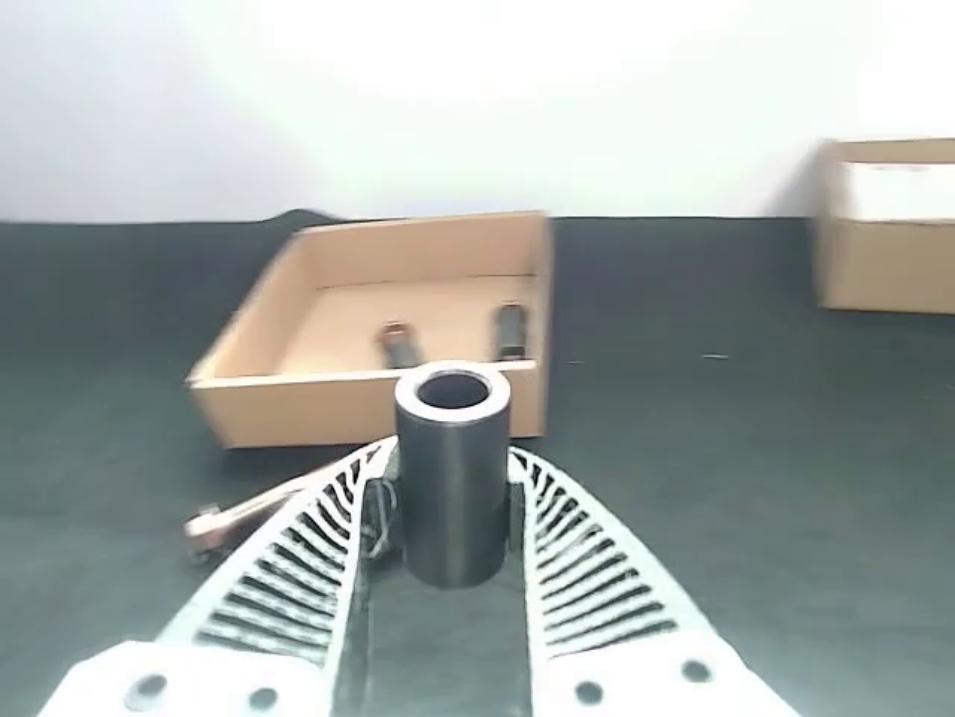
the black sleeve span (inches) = 1.7
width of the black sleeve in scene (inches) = 0.8
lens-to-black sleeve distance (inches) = 4.6
